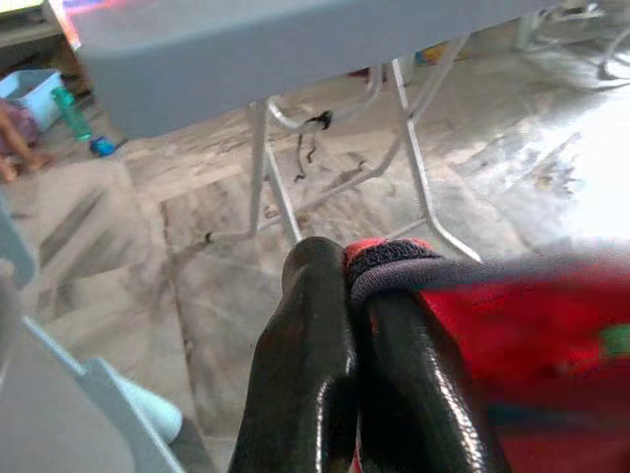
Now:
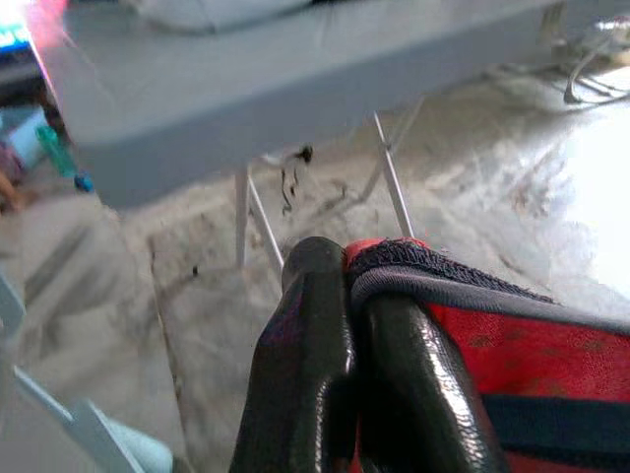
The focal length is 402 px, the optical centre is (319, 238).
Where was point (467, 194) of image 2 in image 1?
[488, 171]
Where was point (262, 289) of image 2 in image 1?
[274, 258]
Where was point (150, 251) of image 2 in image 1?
[163, 217]
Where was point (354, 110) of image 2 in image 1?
[386, 49]
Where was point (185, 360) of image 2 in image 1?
[196, 325]
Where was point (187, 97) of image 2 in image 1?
[206, 20]
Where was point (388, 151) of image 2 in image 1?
[410, 120]
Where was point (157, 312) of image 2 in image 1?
[169, 278]
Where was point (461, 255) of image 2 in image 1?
[478, 233]
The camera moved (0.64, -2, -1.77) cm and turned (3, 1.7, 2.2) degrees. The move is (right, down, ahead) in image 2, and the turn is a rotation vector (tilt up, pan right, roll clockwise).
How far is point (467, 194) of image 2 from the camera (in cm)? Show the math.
Match in image 1: (488, 171)
Lens distortion: small
Corrected for the turn = (488, 171) rotated by (-3, -1.7, -2.2) degrees = (471, 187)
Shift in y = 187 - 194 = -7 px, too small to triangulate
Depth by eye: about 123.3 cm
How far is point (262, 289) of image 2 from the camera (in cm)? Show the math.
Match in image 1: (274, 258)
Lens distortion: small
Corrected for the turn = (274, 258) rotated by (-3, -1.7, -2.2) degrees = (263, 281)
Shift in y = 281 - 289 = -8 px, too small to triangulate
Depth by eye: about 102.3 cm
